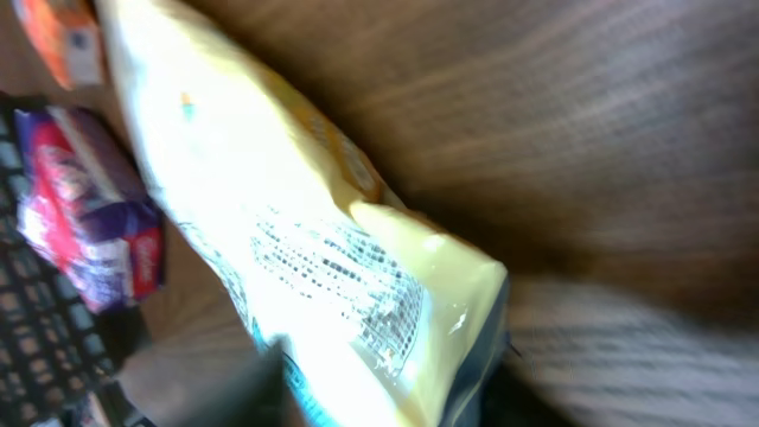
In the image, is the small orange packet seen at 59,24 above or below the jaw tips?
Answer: above
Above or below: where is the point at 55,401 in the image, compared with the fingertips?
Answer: below
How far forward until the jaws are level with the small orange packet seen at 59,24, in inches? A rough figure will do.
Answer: ~7 in
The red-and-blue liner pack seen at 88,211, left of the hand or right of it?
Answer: left
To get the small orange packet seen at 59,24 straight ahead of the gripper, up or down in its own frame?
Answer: up
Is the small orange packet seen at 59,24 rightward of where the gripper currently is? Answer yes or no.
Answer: no
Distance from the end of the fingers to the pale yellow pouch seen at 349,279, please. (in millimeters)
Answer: ~19 mm
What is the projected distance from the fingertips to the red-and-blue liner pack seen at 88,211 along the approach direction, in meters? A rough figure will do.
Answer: ~0.15 m
